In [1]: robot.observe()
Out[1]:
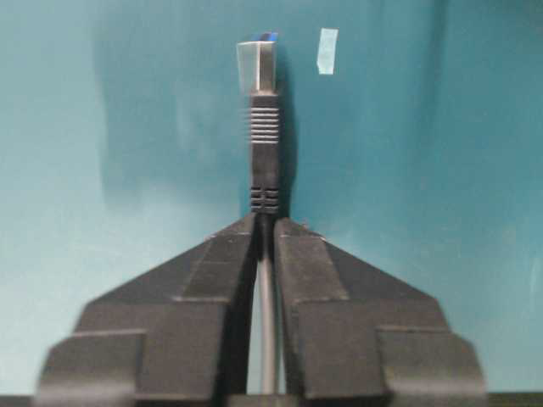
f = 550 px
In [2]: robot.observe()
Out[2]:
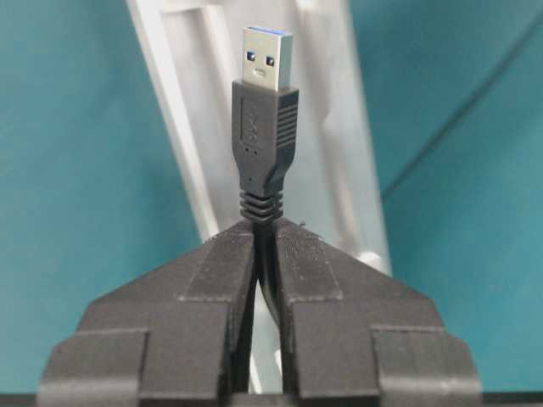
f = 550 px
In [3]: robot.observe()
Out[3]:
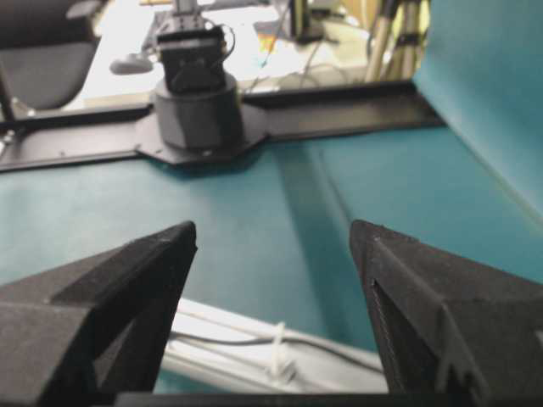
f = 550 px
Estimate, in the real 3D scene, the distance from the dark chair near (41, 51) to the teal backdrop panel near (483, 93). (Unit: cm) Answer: 172.4 cm
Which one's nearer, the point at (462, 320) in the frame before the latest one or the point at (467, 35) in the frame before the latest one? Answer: the point at (467, 35) in the frame before the latest one
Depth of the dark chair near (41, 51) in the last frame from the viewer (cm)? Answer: 201.4 cm
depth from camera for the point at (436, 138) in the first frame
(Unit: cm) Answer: 14.9 cm
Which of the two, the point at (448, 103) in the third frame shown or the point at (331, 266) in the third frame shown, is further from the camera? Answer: the point at (448, 103) in the third frame shown
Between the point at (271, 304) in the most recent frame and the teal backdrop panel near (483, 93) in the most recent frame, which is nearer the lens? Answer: the point at (271, 304) in the most recent frame
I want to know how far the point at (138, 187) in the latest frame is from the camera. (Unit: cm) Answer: 74.8 cm
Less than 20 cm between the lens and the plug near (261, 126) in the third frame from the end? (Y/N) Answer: Y
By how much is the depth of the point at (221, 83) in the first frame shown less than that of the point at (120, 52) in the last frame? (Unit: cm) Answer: 118.5 cm
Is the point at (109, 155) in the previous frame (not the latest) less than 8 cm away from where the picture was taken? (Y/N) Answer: N
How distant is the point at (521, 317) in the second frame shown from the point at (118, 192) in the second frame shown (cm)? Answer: 19.9 cm
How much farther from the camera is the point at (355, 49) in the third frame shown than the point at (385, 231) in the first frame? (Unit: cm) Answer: 110.3 cm
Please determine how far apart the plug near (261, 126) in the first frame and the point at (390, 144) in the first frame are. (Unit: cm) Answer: 3.6 cm
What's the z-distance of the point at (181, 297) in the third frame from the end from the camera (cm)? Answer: 8.6 cm
